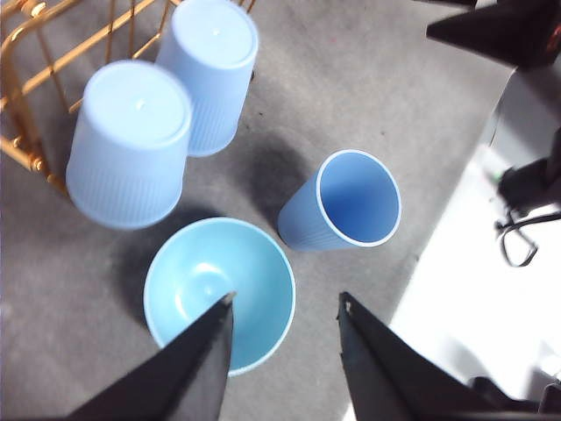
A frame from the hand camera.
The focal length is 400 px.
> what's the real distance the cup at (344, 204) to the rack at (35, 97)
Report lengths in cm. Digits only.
29.4
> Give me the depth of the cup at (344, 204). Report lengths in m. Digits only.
0.393
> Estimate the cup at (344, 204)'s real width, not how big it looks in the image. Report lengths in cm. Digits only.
10.8
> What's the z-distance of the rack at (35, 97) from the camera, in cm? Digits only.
34.7
